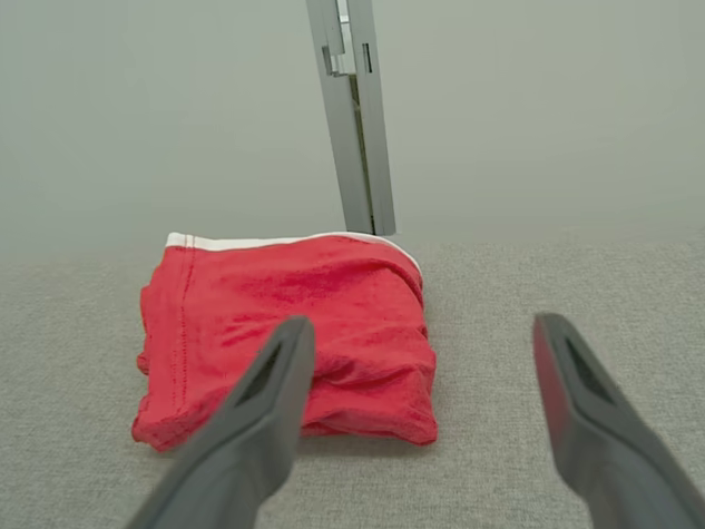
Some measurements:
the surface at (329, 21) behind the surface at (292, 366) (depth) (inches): 23.9
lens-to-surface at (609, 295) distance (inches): 13.7
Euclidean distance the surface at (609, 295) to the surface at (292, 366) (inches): 12.2
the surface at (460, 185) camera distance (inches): 30.0
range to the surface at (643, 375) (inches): 10.8
